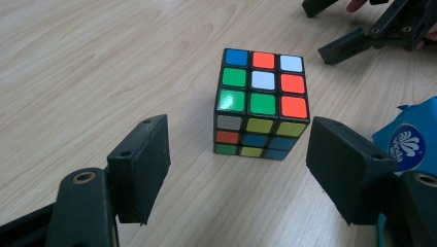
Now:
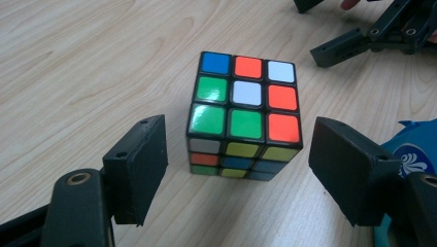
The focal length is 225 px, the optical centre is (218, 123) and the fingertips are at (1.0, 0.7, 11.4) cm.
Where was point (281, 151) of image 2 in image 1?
[292, 126]
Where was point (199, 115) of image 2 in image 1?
[224, 97]
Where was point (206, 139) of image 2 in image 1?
[230, 115]
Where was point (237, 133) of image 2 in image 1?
[256, 110]
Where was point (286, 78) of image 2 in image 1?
[295, 68]
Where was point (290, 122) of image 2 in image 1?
[299, 103]
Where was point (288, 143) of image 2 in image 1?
[297, 119]
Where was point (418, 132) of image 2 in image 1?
[413, 113]
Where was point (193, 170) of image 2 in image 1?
[216, 149]
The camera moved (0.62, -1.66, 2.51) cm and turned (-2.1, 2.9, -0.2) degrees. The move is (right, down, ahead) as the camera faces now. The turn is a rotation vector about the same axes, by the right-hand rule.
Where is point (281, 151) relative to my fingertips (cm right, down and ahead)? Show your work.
Same point in image 1: (292, 126)
Lens distortion: small
Corrected for the turn = (292, 126) rotated by (2.1, -2.9, 0.2) degrees = (280, 118)
Disparity in y = 118 - 151 = -33 px
Pixels from centre = 118 - 123 = -5 px
Depth = (focal length · move down - pixels from centre · move ahead) / disparity = (225 · (-1.66) - (-5) · 2.51) / (-33) = (-373.5 - (-12.55)) / (-33) = -360.95 / (-33) = 10.9 cm
Right of the camera = (x - centre x) · depth / focal length = (281 - 218) · 10.9 / 225 = 3.1 cm
Down from the camera = (y - centre y) · depth / focal length = (151 - 123) · 10.9 / 225 = 1.4 cm
From the fingertips = (right, down, depth) - fingertips = (3.1, 1.4, 10.9) - (1.0, 0.7, 11.4) = (2.1, 0.7, -0.5) cm
Is that point where the fingertips would close? maybe
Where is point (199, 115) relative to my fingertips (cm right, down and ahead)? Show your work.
Same point in image 1: (224, 97)
Lens distortion: small
Corrected for the turn = (224, 97) rotated by (2.1, -2.9, 0.2) degrees = (213, 89)
Disparity in y = 89 - 115 = -26 px
Pixels from centre = 89 - 123 = -34 px
Depth = (focal length · move down - pixels from centre · move ahead) / disparity = (225 · (-1.66) - (-34) · 2.51) / (-26) = (-373.5 - (-85.34)) / (-26) = -288.16 / (-26) = 11.1 cm
Right of the camera = (x - centre x) · depth / focal length = (199 - 218) · 11.1 / 225 = -0.9 cm
Down from the camera = (y - centre y) · depth / focal length = (115 - 123) · 11.1 / 225 = -0.4 cm
From the fingertips = (right, down, depth) - fingertips = (-0.9, -0.4, 11.1) - (1.0, 0.7, 11.4) = (-1.9, -1.1, -0.3) cm
Is that point where the fingertips would close? maybe
